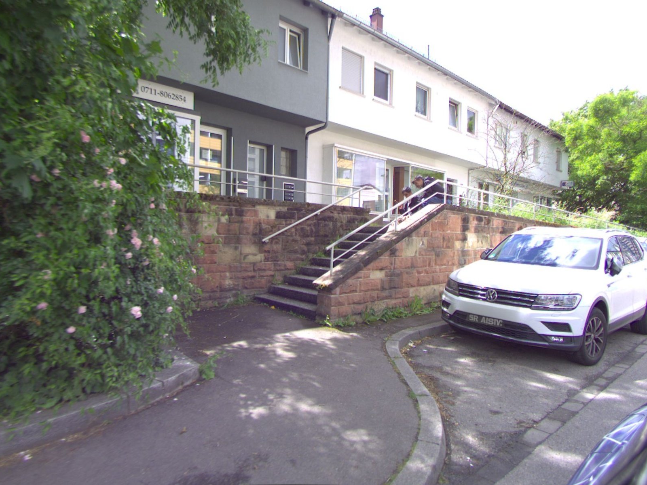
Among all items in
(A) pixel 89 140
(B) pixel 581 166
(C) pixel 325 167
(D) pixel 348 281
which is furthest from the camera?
(B) pixel 581 166

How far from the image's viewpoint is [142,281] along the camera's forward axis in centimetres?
309

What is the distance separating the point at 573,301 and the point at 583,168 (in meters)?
22.2

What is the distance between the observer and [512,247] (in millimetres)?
7358

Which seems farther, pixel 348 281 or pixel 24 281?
pixel 348 281

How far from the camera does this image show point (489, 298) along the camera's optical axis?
17.2 feet

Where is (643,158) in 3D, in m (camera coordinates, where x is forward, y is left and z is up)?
(20.55, -15.37, 3.91)

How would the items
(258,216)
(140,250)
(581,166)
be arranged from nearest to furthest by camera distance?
1. (140,250)
2. (258,216)
3. (581,166)

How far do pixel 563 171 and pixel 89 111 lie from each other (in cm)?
3138

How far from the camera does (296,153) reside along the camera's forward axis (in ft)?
41.2

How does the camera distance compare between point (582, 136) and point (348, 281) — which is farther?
point (582, 136)

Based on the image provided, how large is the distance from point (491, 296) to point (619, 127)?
74.1ft

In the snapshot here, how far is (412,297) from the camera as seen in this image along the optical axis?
22.8 feet

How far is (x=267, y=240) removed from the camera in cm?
722

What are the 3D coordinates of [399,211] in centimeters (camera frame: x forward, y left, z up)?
(687, -127, 50)

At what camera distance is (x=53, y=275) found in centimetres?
234

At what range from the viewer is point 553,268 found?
5386 mm

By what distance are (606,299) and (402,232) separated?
2.77 m

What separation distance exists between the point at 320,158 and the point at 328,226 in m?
5.59

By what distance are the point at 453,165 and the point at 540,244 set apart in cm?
1335

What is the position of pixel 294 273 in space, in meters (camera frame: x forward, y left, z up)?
(7.79, 0.58, -0.57)

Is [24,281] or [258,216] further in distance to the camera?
[258,216]

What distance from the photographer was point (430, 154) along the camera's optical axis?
59.4 feet
